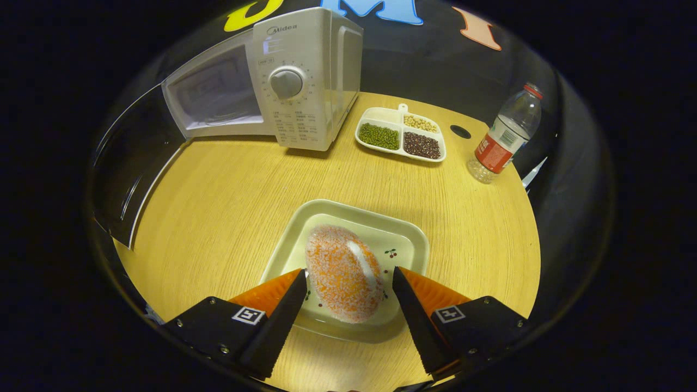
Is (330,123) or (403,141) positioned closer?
(330,123)

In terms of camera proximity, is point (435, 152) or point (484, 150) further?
point (435, 152)

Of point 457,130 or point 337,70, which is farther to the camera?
point 457,130

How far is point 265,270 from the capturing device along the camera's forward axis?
150mm

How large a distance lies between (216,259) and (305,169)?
0.616ft

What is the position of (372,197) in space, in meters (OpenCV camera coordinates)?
(0.028, -0.003, 0.214)

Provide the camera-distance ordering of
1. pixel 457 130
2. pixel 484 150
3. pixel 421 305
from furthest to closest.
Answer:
1. pixel 457 130
2. pixel 484 150
3. pixel 421 305

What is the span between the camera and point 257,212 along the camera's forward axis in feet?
0.650

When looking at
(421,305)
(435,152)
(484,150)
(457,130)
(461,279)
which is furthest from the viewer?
(457,130)

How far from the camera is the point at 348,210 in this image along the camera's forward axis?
7.57 inches

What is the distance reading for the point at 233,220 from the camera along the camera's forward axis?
0.190 metres

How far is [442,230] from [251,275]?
234 millimetres

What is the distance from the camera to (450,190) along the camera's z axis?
0.732ft

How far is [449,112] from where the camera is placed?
0.371 metres

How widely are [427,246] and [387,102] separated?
391mm

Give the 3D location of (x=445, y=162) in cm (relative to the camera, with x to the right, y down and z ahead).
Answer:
(16.3, -7.2, 25.6)

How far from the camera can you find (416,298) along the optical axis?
0.091 m

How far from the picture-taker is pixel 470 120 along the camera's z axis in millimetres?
367

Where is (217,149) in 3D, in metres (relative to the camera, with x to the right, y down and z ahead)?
(-0.268, -0.115, 0.265)

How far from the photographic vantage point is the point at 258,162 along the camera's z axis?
0.800 ft

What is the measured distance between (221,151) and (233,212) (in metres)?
0.174

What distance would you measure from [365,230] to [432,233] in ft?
0.266

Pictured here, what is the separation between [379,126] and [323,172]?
5.98 inches
